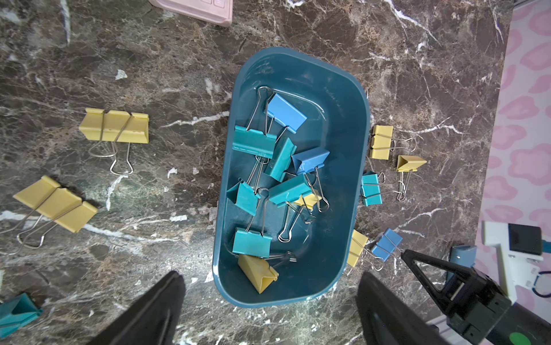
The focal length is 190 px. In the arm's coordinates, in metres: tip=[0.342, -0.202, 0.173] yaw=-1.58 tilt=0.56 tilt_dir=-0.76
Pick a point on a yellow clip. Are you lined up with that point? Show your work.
Yellow clip: at (261, 273)
Going straight down, the gripper lands at: (219, 207)
Error right in the image: about 0.037 m
Error up in the image: about -0.064 m
Image right, in the arm's axes = (cos(yaw), sin(yaw)) = (cos(-1.58), sin(-1.58)) = (-0.009, -1.000)
Image up, in the arm's axes = (-sin(yaw), cos(yaw)) = (1.000, -0.009)
Move = error right * image right + error up * image up = 0.037 * (-0.009, -1.000) + (-0.064) * (1.000, -0.009) = (-0.064, -0.036) m
Target = tip + move = (0.342, -0.202) + (-0.064, -0.036) = (0.278, -0.238) m
Length of the move = sqrt((-0.064)^2 + (-0.036)^2) = 0.073 m
Lined up (within 0.02 m)? 0.073 >= 0.02, so no
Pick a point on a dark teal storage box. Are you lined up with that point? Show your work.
Dark teal storage box: at (280, 68)
Going straight down, the gripper lands at: (219, 207)
Error right in the image: about 0.059 m
Error up in the image: about 0.145 m
Image right, in the arm's axes = (cos(yaw), sin(yaw)) = (cos(-1.58), sin(-1.58)) = (-0.009, -1.000)
Image up, in the arm's axes = (-sin(yaw), cos(yaw)) = (1.000, -0.009)
Move = error right * image right + error up * image up = 0.059 * (-0.009, -1.000) + 0.145 * (1.000, -0.009) = (0.144, -0.060) m
Target = tip + move = (0.342, -0.202) + (0.144, -0.060) = (0.486, -0.262) m
Length of the move = sqrt(0.144^2 + (-0.060)^2) = 0.156 m
Lined up (within 0.02 m)? 0.156 >= 0.02, so no
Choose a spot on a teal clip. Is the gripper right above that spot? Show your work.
Teal clip: at (285, 149)
Going straight down, the gripper lands at: (219, 207)
Error right in the image: about 0.078 m
Error up in the image: about 0.067 m
Image right, in the arm's axes = (cos(yaw), sin(yaw)) = (cos(-1.58), sin(-1.58)) = (-0.009, -1.000)
Image up, in the arm's axes = (-sin(yaw), cos(yaw)) = (1.000, -0.009)
Move = error right * image right + error up * image up = 0.078 * (-0.009, -1.000) + 0.067 * (1.000, -0.009) = (0.066, -0.079) m
Target = tip + move = (0.342, -0.202) + (0.066, -0.079) = (0.408, -0.281) m
Length of the move = sqrt(0.066^2 + (-0.079)^2) = 0.103 m
Lined up (within 0.02 m)? 0.103 >= 0.02, so no
